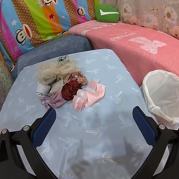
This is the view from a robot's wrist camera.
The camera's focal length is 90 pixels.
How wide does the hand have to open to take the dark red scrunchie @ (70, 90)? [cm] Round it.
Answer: 5 cm
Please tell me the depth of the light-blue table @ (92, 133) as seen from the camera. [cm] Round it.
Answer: 22 cm
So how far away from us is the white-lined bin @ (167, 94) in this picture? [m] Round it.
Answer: 0.38 m
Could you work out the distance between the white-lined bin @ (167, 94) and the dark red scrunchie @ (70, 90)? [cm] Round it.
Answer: 47 cm
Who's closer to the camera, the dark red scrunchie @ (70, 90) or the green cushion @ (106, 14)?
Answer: The dark red scrunchie
